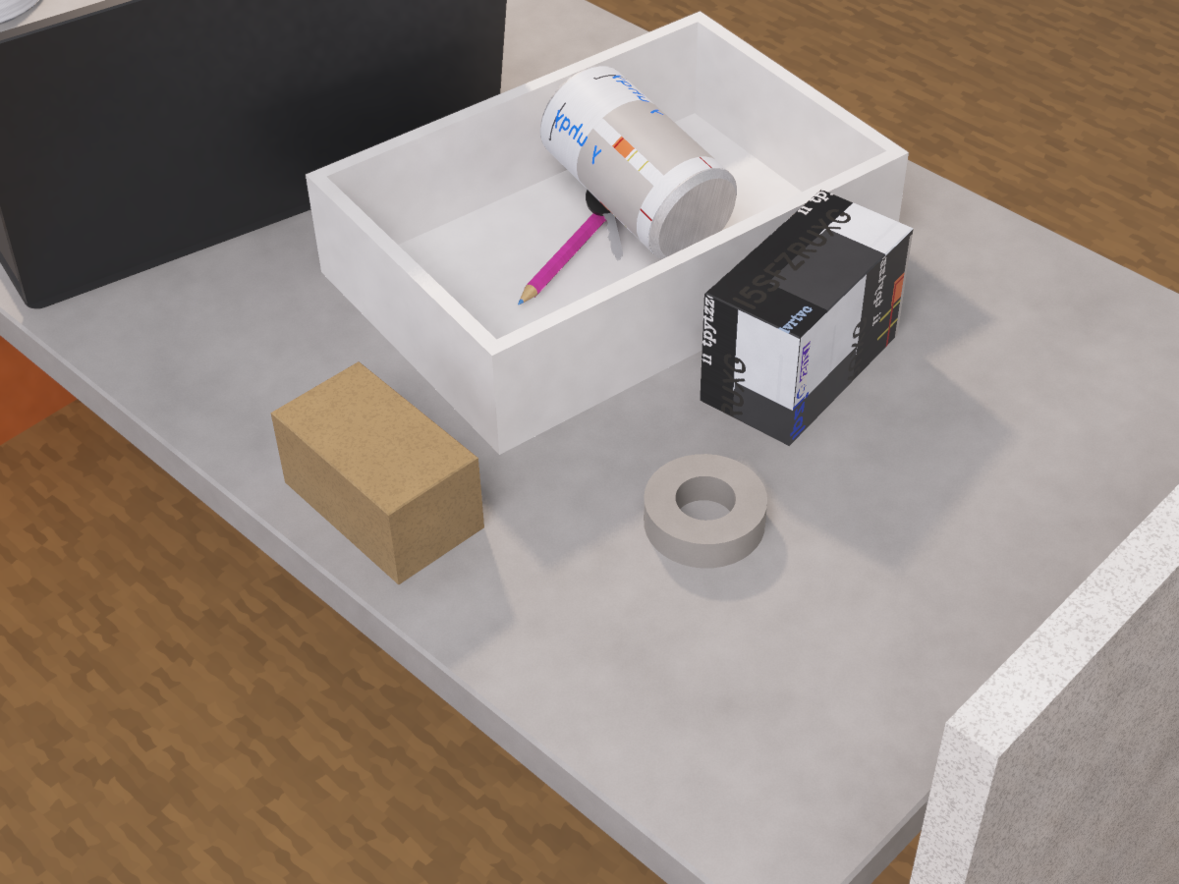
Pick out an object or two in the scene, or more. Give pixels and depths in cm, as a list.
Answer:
- laptop (208, 119): 100.6 cm
- can (637, 161): 101.1 cm

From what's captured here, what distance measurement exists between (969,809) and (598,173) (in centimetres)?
55.5

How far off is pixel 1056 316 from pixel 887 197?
0.124 meters

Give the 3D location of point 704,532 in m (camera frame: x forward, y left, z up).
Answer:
(0.890, -0.060, -0.047)

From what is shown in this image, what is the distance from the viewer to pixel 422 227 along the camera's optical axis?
1.091 metres

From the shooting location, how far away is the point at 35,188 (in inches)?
38.35

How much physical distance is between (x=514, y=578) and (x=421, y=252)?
274 millimetres

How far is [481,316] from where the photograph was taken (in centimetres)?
103.7

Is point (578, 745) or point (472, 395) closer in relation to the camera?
point (578, 745)

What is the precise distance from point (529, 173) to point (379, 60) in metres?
0.129

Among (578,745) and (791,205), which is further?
(791,205)

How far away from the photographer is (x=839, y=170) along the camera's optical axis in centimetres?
107.6

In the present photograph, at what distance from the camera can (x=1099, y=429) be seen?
96.5 centimetres

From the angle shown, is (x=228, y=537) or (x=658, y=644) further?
(x=228, y=537)

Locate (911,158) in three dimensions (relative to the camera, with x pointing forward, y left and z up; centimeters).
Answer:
(272.1, -51.1, 45.0)

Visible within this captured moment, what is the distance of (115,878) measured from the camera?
1833mm

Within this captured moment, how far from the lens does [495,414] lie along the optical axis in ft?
3.076

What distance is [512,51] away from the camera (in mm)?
1248
